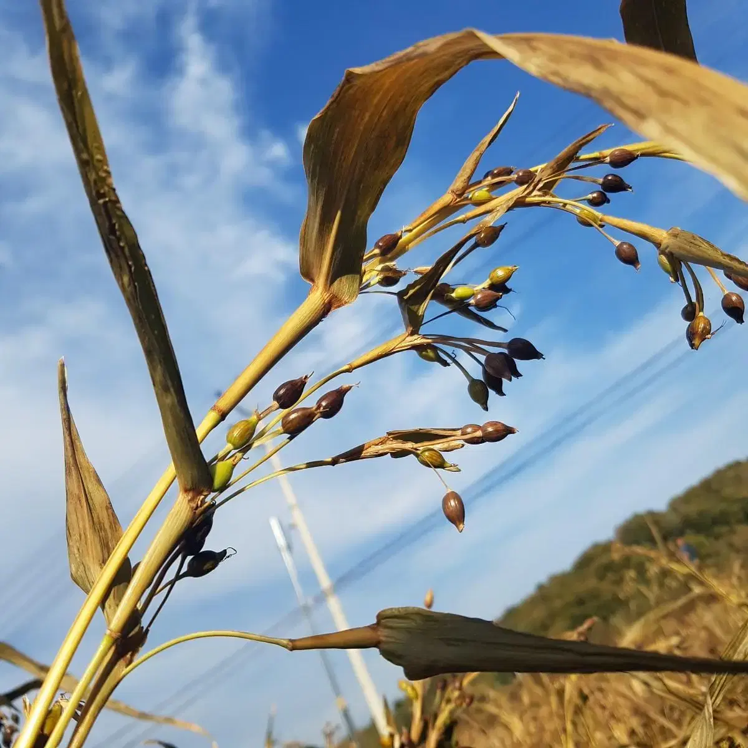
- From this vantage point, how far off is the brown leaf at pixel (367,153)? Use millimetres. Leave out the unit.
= 253
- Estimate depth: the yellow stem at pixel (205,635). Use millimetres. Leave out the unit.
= 245
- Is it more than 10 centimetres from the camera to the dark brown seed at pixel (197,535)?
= yep
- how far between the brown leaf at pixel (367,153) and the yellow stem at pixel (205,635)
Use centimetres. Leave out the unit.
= 12.2
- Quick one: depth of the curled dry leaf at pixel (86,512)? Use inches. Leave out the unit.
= 10.7
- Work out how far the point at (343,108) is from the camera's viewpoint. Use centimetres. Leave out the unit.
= 24.1
